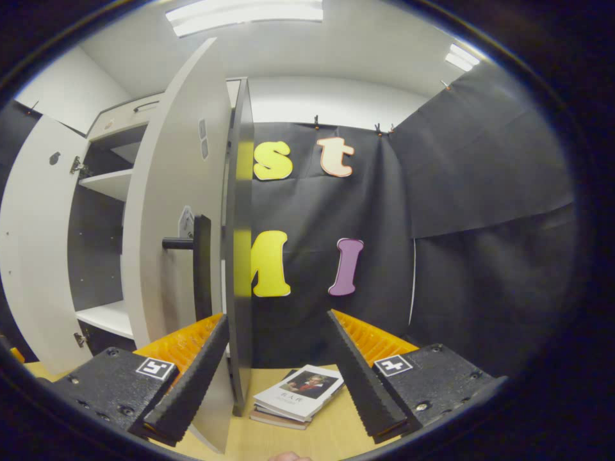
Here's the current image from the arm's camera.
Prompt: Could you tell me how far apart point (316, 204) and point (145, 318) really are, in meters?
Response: 0.819 m

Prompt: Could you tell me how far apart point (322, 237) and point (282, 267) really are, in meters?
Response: 0.221 m

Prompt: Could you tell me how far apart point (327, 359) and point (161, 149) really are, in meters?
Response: 1.078 m

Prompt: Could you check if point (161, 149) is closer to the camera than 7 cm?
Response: no

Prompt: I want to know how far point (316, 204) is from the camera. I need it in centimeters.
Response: 87.3 cm

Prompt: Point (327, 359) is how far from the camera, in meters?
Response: 0.821 m

